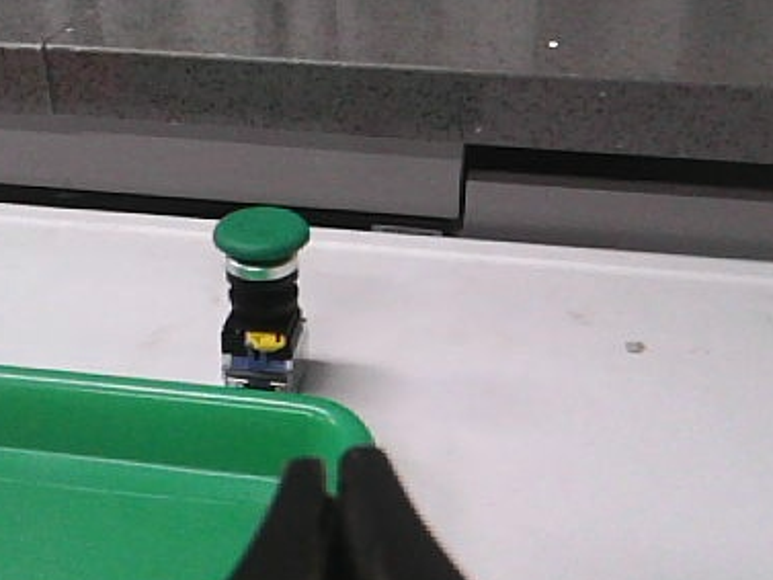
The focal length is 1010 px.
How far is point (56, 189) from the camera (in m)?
0.596
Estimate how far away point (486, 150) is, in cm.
53.7
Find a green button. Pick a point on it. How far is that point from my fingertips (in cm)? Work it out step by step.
Where the fingertips would meet: at (351, 531), depth ≈ 11.7 cm
Green button: at (257, 236), depth ≈ 39.2 cm
Forward = object depth − fingertip depth = 39.2 − 11.7 = 27.5 cm
Right of the fingertips ≈ -3.0 cm
Down from the fingertips ≈ -3.9 cm
Total distance = √(forward² + right² + down²) = √(27.5² + (-3.0)² + (-3.9)²) = 27.9 cm
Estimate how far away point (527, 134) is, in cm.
50.8
